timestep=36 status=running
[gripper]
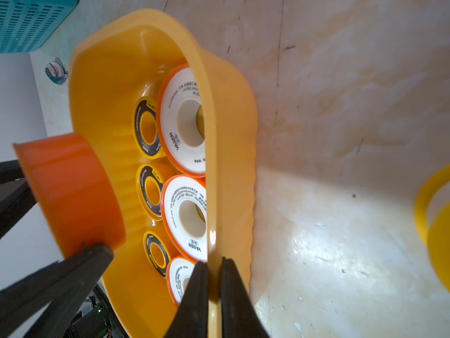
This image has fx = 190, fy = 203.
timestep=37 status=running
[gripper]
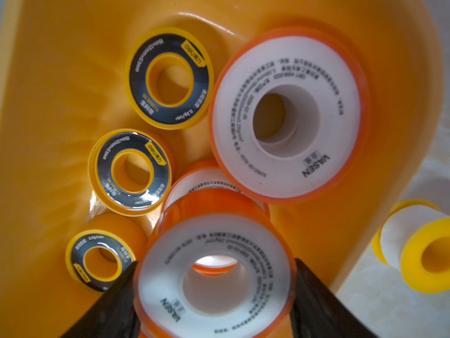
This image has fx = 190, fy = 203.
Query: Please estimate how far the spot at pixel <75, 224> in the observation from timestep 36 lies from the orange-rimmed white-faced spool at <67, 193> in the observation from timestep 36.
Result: 1.4 cm.
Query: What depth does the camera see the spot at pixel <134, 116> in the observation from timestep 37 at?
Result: 12.8 cm.
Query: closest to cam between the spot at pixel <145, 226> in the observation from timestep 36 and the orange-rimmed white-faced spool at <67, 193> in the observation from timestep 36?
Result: The orange-rimmed white-faced spool at <67, 193> in the observation from timestep 36.
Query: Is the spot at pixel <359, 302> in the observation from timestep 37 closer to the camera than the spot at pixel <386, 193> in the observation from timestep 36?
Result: No.
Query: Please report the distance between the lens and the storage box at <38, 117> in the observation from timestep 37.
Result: 8.5 cm.
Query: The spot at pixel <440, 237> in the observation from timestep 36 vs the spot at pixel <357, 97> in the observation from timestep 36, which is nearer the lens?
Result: The spot at pixel <440, 237> in the observation from timestep 36.
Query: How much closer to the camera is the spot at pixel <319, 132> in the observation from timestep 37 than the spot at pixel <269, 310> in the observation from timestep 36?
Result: 6.8 cm.
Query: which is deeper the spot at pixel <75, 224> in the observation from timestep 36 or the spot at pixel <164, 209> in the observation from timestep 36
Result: The spot at pixel <164, 209> in the observation from timestep 36.
